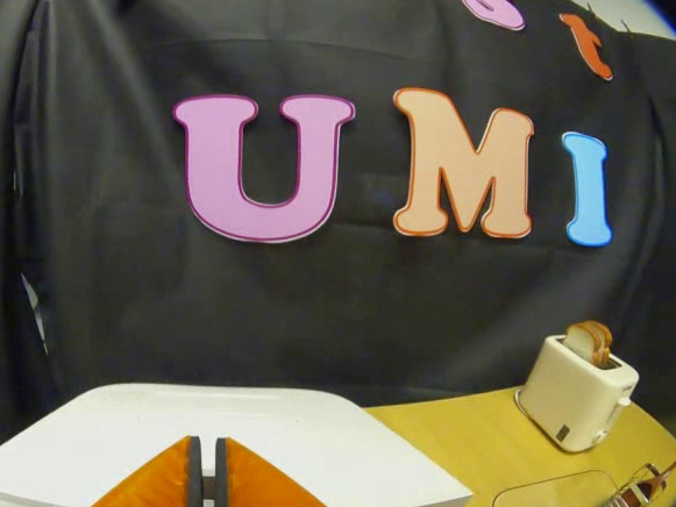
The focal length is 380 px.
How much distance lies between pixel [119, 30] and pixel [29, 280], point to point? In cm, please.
56 cm

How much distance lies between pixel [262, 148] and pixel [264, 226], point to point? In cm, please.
15 cm

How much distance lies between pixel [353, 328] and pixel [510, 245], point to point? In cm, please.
37 cm

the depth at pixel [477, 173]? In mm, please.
657 mm

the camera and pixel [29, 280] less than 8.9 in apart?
No

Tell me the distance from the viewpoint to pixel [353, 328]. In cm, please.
67 cm

